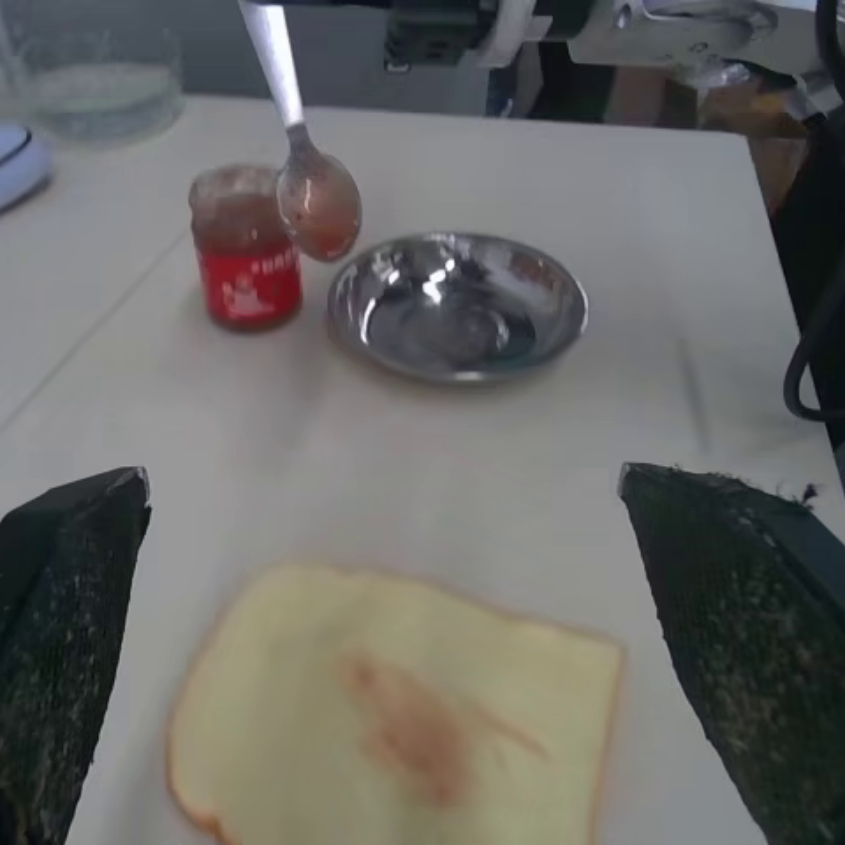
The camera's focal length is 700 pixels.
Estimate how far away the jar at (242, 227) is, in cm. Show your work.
True span ≈ 9.0 cm
Edges: (231, 166), (261, 330)
Span in the image = √((261 − 231)² + (330 − 166)²) = 167 px
Depth = focal length × true span / span in the image = 700 × 9.0 / 167 = 37.7 cm
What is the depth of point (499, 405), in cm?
35.0
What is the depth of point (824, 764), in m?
0.062
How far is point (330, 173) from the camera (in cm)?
29.5
